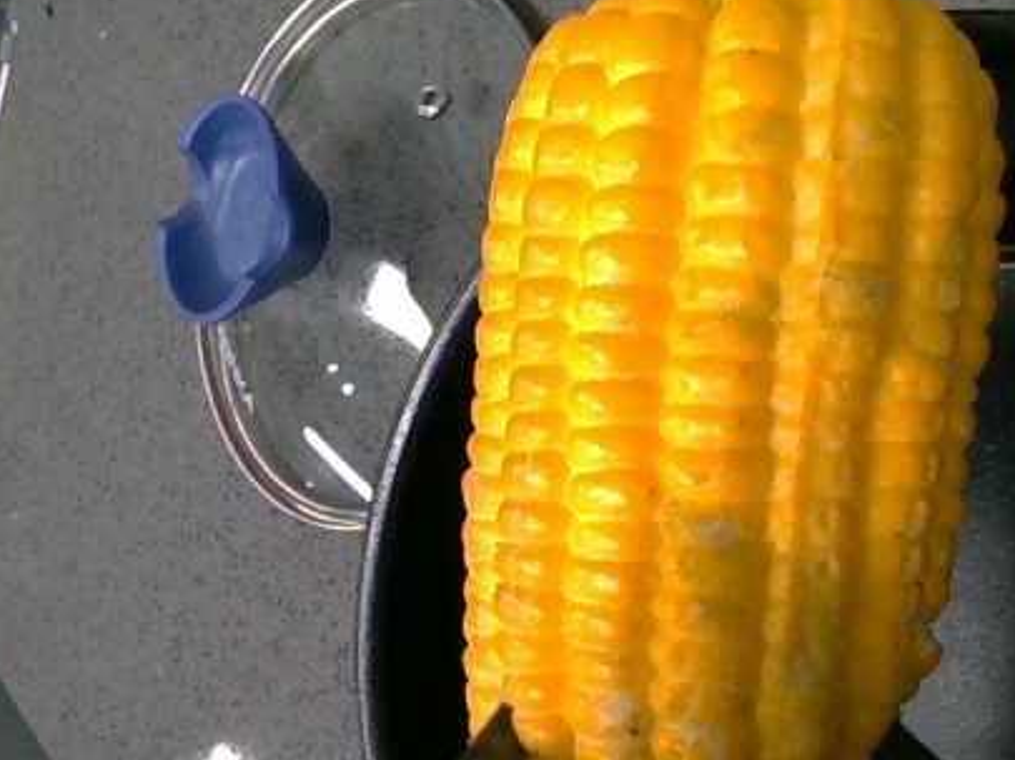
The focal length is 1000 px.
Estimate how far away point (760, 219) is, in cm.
8.3
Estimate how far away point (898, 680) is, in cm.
8.7
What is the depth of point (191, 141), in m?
0.269
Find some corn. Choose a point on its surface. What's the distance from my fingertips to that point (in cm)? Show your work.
Where the fingertips would meet: pixel (659, 718), depth: about 10.0 cm
Corn: pixel (738, 299), depth: about 8.3 cm
Ahead = object depth - fingertip depth = 8.3 - 10.0 = -1.7 cm
Right of the fingertips: about 0.5 cm
Down from the fingertips: about -3.9 cm
Distance = sqrt(ahead^2 + right^2 + down^2) = sqrt((-1.7)^2 + 0.5^2 + (-3.9)^2) = 4.3 cm
